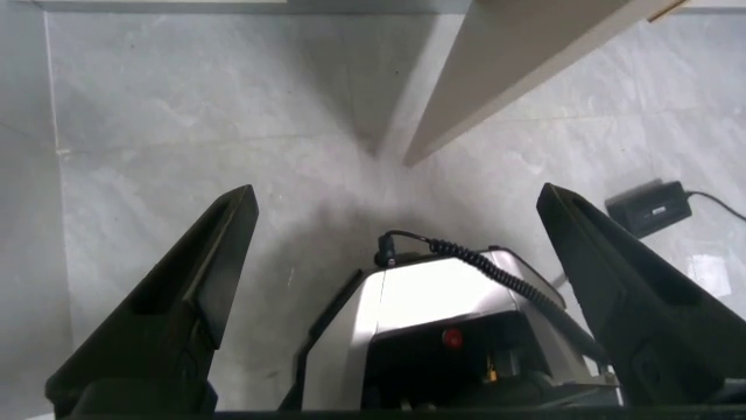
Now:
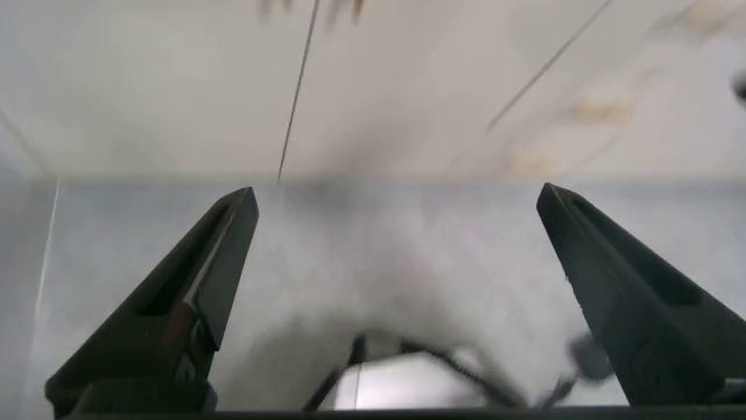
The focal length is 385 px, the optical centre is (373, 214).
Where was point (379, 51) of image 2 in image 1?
out of view
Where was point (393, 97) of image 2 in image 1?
out of view
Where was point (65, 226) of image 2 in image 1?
[67, 64]
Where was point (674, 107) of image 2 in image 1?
out of view
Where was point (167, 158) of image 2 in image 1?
out of view
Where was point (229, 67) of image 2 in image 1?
out of view
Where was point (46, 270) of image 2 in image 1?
[58, 110]
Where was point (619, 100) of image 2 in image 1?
out of view
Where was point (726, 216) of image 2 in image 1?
out of view
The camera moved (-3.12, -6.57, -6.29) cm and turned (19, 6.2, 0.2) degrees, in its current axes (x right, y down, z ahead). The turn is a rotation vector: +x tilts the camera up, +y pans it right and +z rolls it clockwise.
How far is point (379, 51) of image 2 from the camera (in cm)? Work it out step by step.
In image 1: out of view, so can't triangulate
Depth by eye ≈ 53.9 cm
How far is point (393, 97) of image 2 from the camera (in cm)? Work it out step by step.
In image 1: out of view, so can't triangulate
Depth by eye ≈ 63.6 cm
